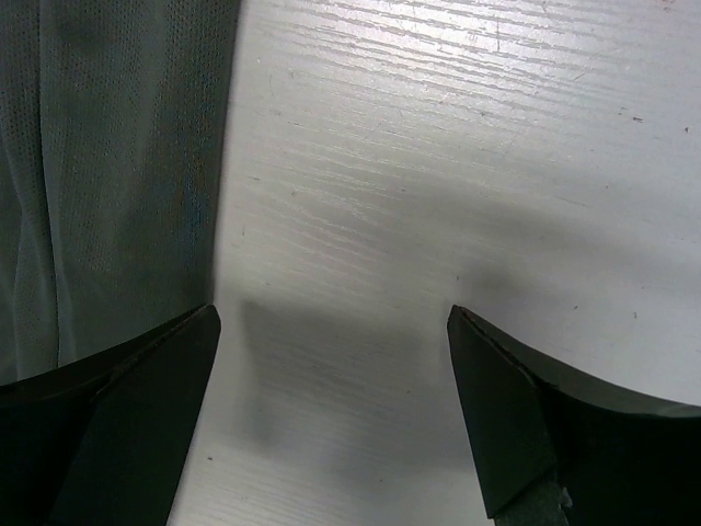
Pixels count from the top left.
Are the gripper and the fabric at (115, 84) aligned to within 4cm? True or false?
False
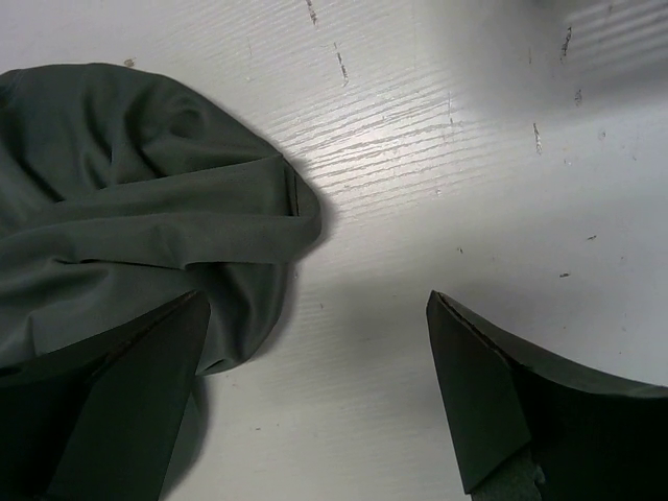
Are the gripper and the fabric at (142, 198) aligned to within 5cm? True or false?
False
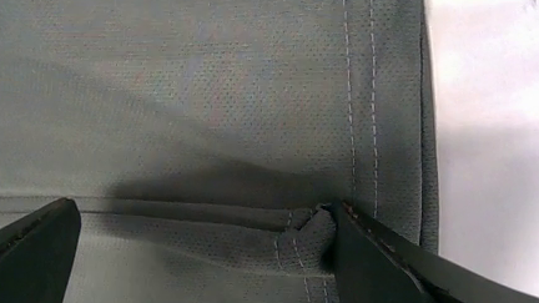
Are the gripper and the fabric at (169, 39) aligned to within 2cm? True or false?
False
